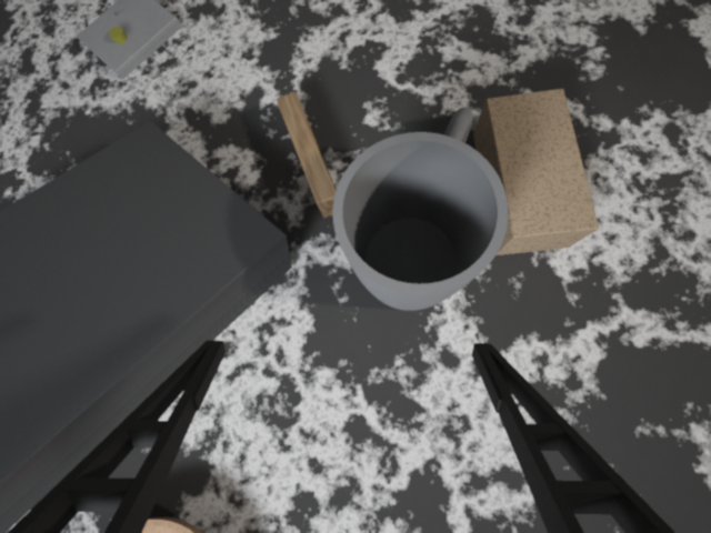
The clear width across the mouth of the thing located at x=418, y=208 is 6.9 centimetres.
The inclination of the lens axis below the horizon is 75°.
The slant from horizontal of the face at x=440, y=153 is 90°.
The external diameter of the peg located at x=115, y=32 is 1.2 centimetres.
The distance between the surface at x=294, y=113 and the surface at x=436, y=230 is 13.3 centimetres.
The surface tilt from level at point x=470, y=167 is 89°.
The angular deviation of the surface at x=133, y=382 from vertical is 0°.
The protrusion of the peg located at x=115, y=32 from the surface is 0.6 centimetres.
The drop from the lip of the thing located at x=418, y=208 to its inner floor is 9.1 centimetres.
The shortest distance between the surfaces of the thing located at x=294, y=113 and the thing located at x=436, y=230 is 2.6 centimetres.
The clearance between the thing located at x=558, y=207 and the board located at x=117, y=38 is 27.9 centimetres.
